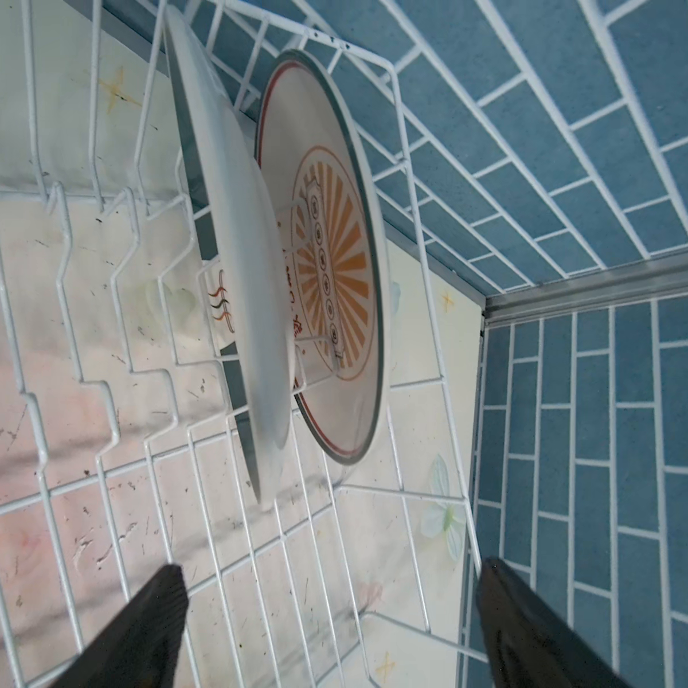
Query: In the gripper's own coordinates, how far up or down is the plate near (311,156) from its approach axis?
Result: Move 3.4 inches up.
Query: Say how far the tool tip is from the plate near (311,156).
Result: I estimate 7.5 inches.
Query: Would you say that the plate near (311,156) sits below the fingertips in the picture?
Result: No.
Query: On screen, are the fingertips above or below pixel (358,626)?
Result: In the shot, the fingertips are above pixel (358,626).
